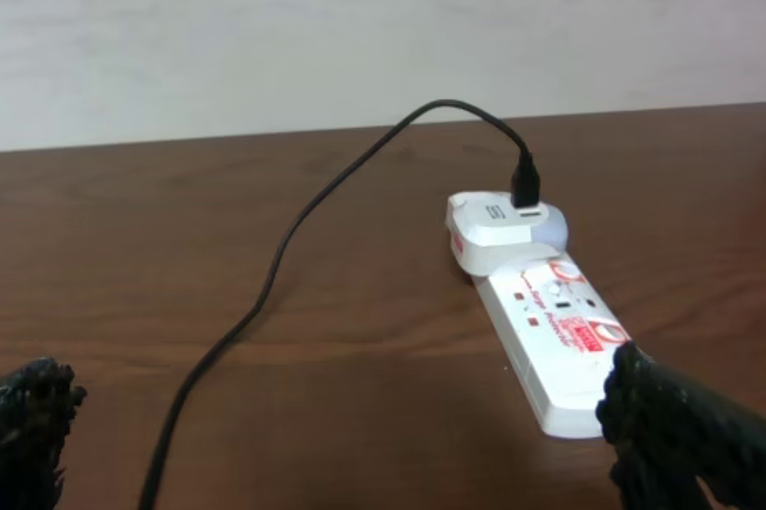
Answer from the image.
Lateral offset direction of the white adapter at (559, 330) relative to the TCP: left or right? right
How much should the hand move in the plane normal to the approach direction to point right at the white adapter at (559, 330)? 128 millimetres right / 112 millimetres down
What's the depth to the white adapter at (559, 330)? about 294 millimetres
